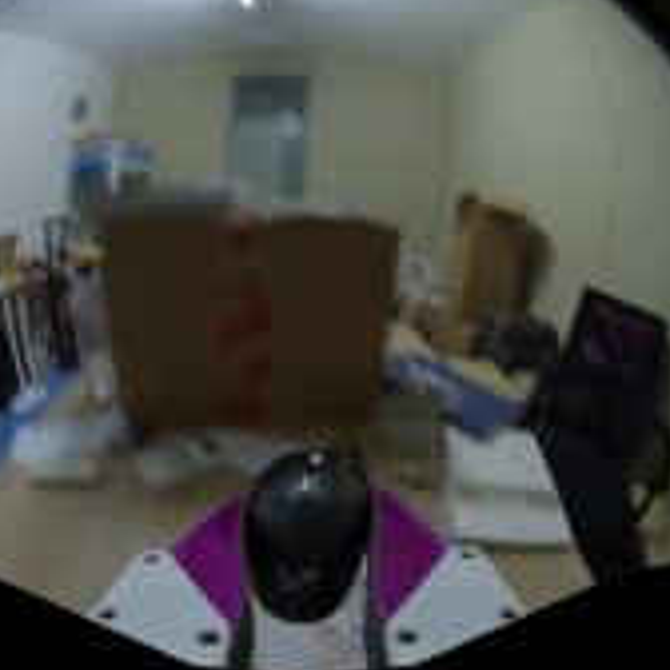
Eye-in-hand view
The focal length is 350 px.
the surface at (512,185) observed depth (feet):
7
depth of the surface at (57,317) (feet):
6
depth reading for the surface at (552,197) (feet):
6
